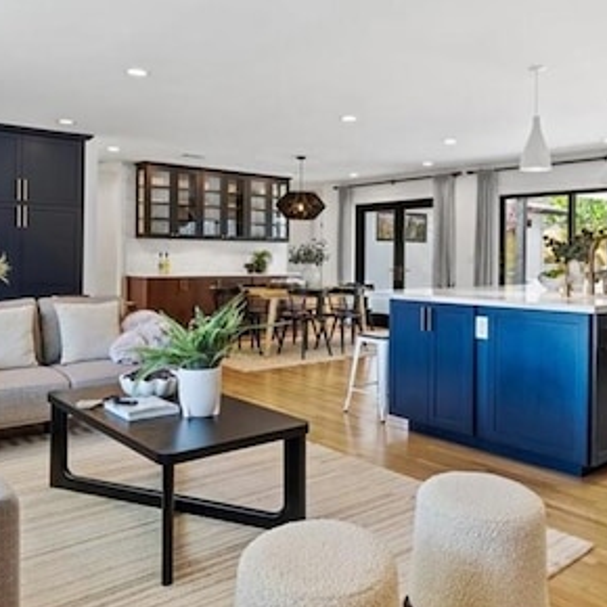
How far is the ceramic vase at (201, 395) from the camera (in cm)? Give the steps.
Edge pixels: (198, 369), (198, 418)
Physical size ≈ 21.0 cm
Size in pixels = 418 - 369 = 49 px
Focal length ≈ 640 px
Depth = focal length * physical size / size in pixels = 640 * 21.0 / 49 = 274.3 cm
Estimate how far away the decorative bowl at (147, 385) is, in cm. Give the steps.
Edge pixels: (120, 385), (176, 385)
Physical size ≈ 26.3 cm
Size in pixels = 176 - 120 = 56 px
Depth = focal length * physical size / size in pixels = 640 * 26.3 / 56 = 300.6 cm
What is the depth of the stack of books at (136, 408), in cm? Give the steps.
Edge pixels: (103, 408), (180, 409)
Physical size ≈ 33.3 cm
Size in pixels = sqrt((180 - 103)^2 + (409 - 408)^2) = 77 px
Depth = focal length * physical size / size in pixels = 640 * 33.3 / 77 = 276.8 cm
